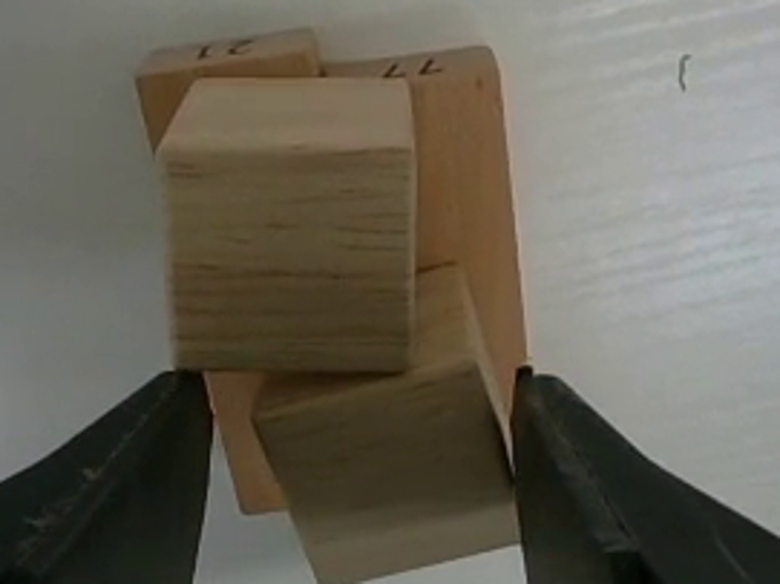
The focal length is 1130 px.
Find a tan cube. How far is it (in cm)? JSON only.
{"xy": [289, 174], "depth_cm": 12.3}
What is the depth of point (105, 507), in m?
0.099
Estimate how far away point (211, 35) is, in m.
0.165
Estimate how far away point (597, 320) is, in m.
0.186
